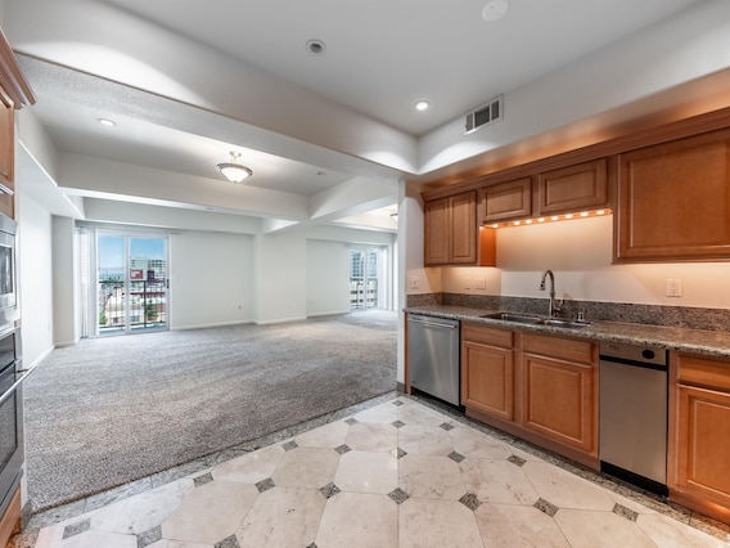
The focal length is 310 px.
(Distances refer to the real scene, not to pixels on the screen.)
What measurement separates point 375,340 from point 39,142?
5240 millimetres

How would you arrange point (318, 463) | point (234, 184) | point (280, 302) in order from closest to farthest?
point (318, 463) < point (234, 184) < point (280, 302)

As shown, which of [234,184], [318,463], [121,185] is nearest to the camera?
[318,463]

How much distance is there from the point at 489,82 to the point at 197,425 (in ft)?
12.4

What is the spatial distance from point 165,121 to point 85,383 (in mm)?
3462

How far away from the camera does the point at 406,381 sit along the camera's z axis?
344 centimetres

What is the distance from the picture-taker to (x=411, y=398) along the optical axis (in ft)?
10.9

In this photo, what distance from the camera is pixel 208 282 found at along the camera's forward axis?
24.7 ft

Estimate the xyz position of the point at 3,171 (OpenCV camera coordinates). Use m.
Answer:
(-1.72, -0.49, 1.47)

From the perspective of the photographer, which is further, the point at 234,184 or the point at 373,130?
the point at 234,184

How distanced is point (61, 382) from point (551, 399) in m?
5.34

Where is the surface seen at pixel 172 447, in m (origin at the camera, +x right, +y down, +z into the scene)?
(-1.49, 1.35, 2.40)

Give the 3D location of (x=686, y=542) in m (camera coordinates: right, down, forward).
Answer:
(1.60, 1.33, 1.50)

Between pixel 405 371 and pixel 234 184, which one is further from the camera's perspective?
pixel 234 184

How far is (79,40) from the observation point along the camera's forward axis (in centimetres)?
167

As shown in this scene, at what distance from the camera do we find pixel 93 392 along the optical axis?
3.48 metres

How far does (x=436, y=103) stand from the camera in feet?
8.75

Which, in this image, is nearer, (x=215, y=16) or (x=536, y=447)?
(x=215, y=16)

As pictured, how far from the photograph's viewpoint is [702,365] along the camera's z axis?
1634 millimetres

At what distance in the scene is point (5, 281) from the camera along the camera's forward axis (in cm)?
148

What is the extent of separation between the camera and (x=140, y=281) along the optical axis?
6848mm

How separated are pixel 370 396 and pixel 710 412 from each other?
2552 millimetres

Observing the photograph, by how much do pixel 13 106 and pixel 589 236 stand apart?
3885 millimetres
